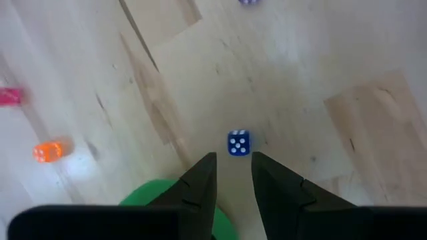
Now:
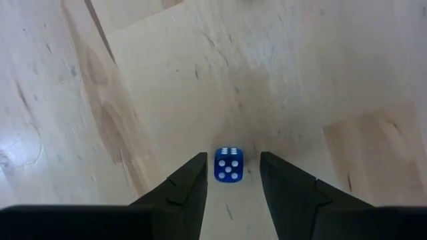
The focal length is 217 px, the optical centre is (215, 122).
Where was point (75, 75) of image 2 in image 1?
[131, 82]
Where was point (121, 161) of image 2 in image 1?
[169, 142]
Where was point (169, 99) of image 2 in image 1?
[199, 92]
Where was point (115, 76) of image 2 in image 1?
[159, 80]
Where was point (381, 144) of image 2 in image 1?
[378, 110]
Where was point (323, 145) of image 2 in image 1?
[326, 116]
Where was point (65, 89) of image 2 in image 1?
[126, 94]
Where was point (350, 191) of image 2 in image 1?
[354, 153]
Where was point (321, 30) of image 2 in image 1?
[312, 22]
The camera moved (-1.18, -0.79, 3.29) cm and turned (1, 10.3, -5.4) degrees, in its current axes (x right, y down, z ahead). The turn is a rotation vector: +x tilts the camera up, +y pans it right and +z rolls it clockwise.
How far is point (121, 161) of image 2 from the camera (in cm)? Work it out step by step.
In image 1: (169, 142)
Lens distortion: small
Corrected for the turn = (169, 142) rotated by (-1, -10.3, 5.4) degrees = (124, 141)
Parallax in y = 141 - 161 = -20 px
Pixels from centre = 141 - 122 = 19 px
Depth = (focal length · move down - pixels from centre · move ahead) / parallax = (217 · (-0.79) - 19 · 3.29) / (-20) = (-171.43 - 62.51) / (-20) = -233.94 / (-20) = 11.7 cm
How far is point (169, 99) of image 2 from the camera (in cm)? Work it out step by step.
In image 1: (199, 92)
Lens distortion: small
Corrected for the turn = (199, 92) rotated by (-1, -10.3, 5.4) degrees = (162, 92)
Parallax in x = 162 - 169 = -7 px, too small to triangulate
Depth by eye ≈ 11.1 cm
